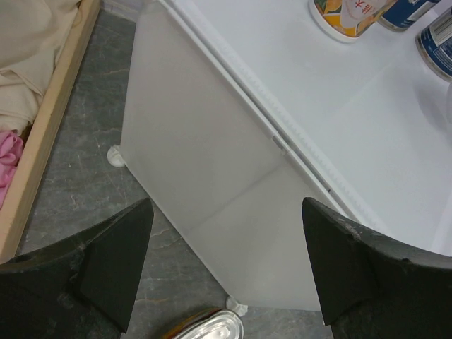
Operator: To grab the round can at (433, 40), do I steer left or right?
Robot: Right
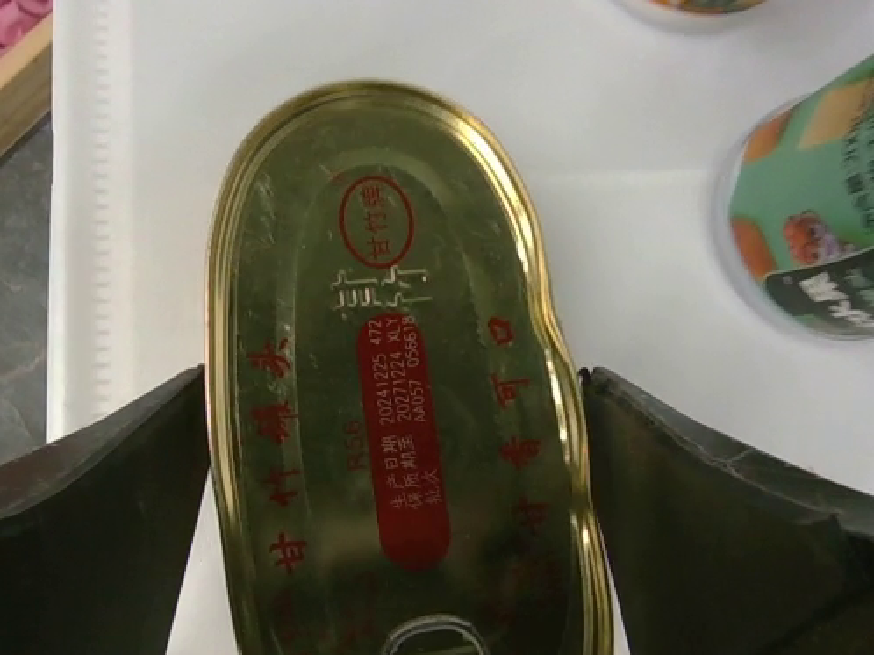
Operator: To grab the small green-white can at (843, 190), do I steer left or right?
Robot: Right
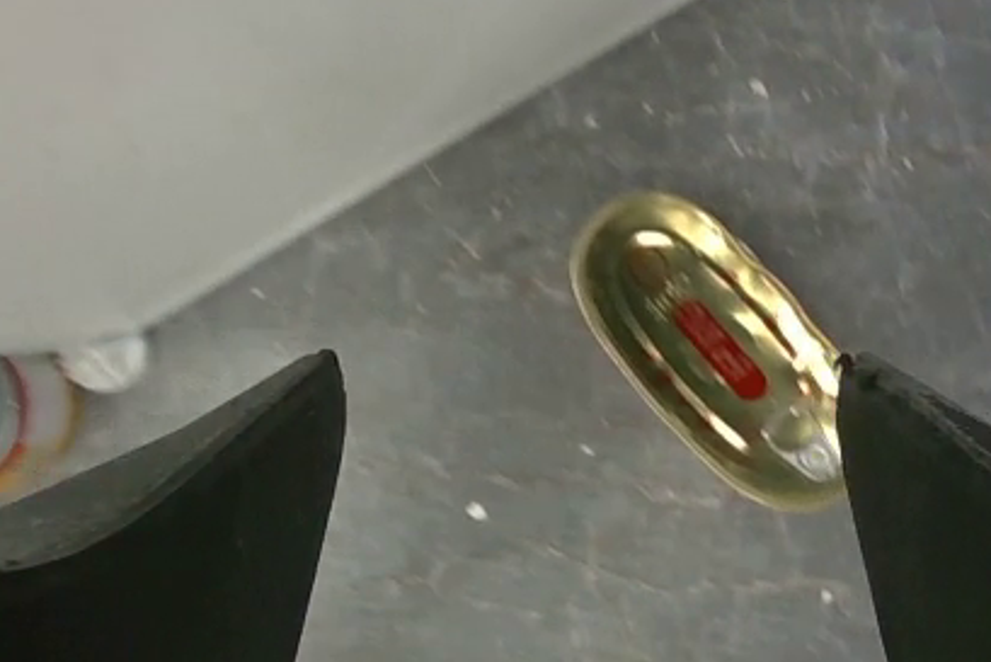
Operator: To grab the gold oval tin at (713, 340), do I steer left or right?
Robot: Right
